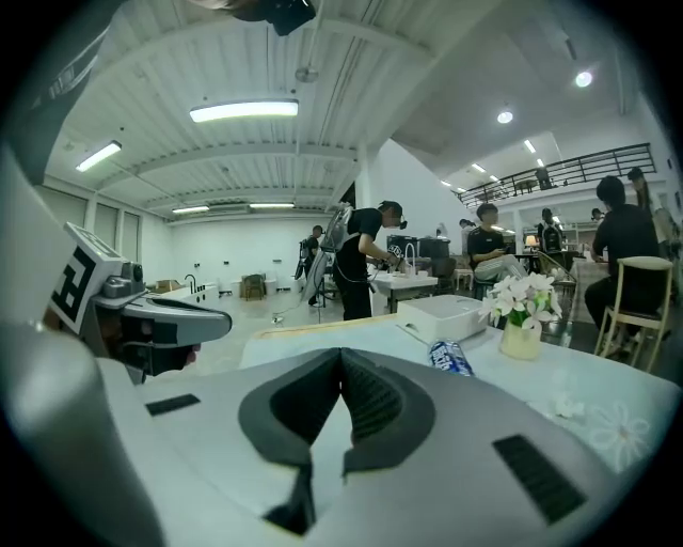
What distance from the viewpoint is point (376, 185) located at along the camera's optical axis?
2039mm

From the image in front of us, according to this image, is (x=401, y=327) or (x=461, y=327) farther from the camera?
(x=401, y=327)

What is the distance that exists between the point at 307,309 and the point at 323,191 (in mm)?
2926

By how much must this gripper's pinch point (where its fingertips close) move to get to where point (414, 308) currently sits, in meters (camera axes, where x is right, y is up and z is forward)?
(0.222, -0.052, 0.334)

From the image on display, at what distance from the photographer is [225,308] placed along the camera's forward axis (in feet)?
10.323

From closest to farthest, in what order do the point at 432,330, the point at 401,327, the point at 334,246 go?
the point at 432,330, the point at 401,327, the point at 334,246

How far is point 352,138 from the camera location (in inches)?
82.66

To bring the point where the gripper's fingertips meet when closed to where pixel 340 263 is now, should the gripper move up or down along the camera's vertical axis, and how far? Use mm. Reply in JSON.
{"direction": "up", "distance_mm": 118}

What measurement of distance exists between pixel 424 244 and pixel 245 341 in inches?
123.40

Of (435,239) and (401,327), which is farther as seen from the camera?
(435,239)

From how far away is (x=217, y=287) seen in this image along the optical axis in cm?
275.5

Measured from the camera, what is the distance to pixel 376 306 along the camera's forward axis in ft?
7.049

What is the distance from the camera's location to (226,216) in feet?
13.771

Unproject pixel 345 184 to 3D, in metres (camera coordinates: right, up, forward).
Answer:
(0.097, 1.895, 3.226)

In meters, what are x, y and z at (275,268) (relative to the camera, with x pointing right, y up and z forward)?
(-1.986, 0.108, 4.745)

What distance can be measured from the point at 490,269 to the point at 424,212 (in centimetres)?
239.7

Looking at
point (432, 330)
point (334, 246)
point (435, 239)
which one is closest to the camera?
point (432, 330)

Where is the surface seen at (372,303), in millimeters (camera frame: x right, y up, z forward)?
(436, -430, 2137)

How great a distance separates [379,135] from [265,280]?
456.0 centimetres

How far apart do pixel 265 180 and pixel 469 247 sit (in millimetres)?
4016

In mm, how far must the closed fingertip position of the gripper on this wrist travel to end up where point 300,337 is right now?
415

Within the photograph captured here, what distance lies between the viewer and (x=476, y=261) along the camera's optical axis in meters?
1.492

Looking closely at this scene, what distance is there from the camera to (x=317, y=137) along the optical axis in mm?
2045

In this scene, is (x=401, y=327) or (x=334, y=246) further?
(x=334, y=246)

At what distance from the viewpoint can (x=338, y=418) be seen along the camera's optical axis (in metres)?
0.192

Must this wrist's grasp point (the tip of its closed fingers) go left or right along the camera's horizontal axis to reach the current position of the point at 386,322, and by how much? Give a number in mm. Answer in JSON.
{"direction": "right", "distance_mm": 177}

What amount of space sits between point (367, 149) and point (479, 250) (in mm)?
2007
